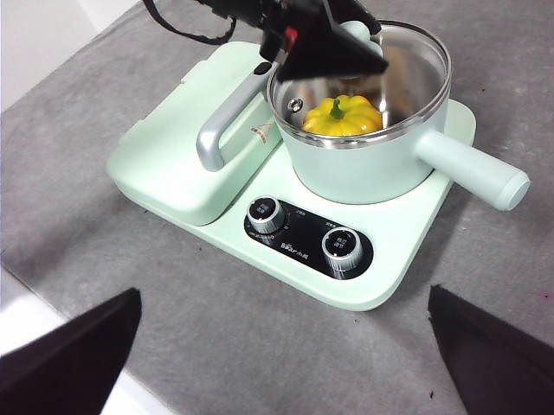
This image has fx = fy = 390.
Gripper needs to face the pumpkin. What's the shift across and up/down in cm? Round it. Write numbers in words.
right by six centimetres / up by two centimetres
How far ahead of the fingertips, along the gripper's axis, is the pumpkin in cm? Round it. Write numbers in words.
twenty-seven centimetres
